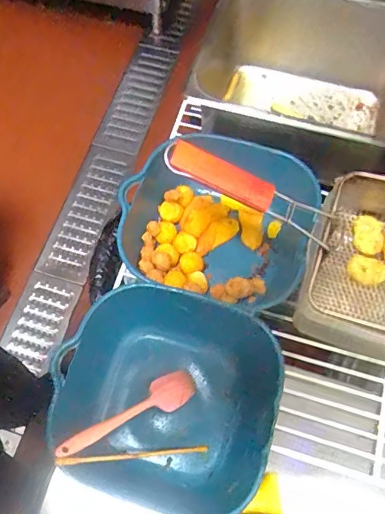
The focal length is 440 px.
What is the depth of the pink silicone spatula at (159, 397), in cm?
54.7
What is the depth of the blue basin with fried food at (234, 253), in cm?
65.3
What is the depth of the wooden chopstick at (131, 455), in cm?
52.9
